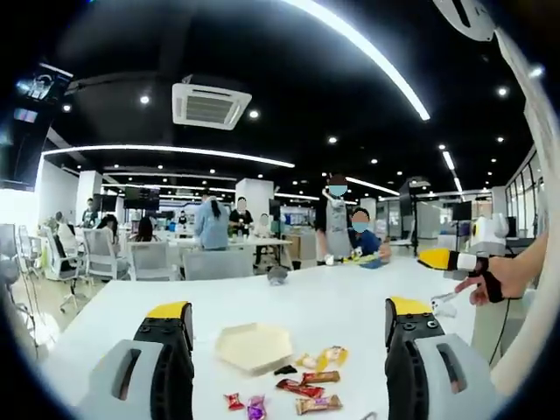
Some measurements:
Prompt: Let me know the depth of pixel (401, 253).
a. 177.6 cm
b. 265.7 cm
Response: a. 177.6 cm

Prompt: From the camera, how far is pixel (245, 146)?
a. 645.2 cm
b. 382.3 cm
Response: b. 382.3 cm

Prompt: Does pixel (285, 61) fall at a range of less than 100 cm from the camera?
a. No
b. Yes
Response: a. No

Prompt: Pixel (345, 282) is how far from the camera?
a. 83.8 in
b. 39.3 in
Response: b. 39.3 in

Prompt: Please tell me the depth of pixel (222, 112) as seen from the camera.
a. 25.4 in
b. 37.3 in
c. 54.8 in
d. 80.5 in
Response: d. 80.5 in

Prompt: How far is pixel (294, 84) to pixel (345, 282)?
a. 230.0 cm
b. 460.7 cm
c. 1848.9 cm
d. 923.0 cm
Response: a. 230.0 cm

